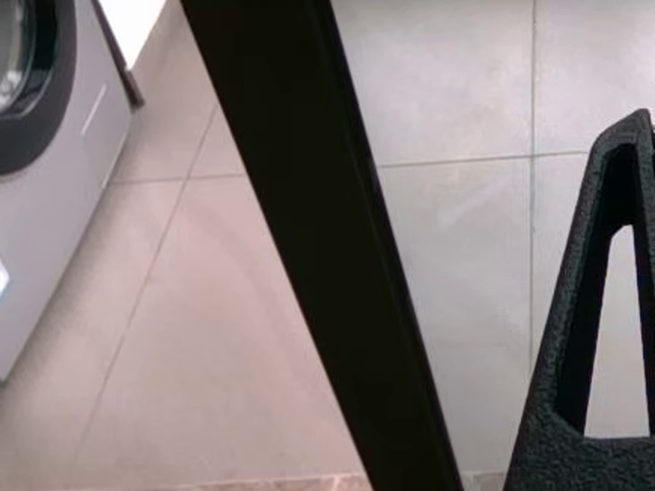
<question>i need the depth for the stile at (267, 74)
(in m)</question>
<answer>0.71</answer>
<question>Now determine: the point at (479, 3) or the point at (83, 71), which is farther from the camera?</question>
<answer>point at (479, 3)</answer>
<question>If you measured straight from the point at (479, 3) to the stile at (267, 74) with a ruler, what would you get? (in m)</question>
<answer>1.50</answer>
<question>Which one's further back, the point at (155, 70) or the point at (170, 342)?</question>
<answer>point at (155, 70)</answer>
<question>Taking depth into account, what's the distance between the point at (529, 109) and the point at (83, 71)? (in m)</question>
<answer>0.80</answer>
